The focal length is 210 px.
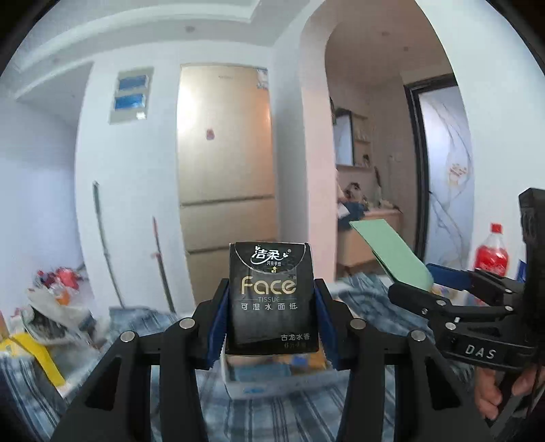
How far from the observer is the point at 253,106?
3.316 feet

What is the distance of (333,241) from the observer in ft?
4.714

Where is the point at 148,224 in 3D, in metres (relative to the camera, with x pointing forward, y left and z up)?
(1.335, 0.905, 0.038)

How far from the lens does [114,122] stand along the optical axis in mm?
1089

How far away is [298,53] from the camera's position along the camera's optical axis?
110.4cm

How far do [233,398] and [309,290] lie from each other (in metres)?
0.232

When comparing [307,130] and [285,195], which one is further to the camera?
[285,195]

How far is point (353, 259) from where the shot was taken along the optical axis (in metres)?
1.549

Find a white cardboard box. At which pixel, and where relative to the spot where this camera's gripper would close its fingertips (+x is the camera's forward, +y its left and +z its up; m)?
(274,383), offset (0.080, -0.003, -0.159)

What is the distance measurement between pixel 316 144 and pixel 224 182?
66.6 centimetres

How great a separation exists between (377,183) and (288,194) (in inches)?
46.71

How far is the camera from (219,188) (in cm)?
102.0

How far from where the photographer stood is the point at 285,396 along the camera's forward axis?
21.5cm

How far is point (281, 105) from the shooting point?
1.456 m

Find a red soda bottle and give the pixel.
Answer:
[492,252]

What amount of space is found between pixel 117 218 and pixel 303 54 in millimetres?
1823

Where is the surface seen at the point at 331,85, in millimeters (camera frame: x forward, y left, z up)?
(1712, -608, 1481)

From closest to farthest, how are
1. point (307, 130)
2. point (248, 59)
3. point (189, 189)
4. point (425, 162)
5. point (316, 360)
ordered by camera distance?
point (316, 360)
point (189, 189)
point (307, 130)
point (248, 59)
point (425, 162)

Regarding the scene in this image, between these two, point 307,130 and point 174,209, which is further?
point 174,209
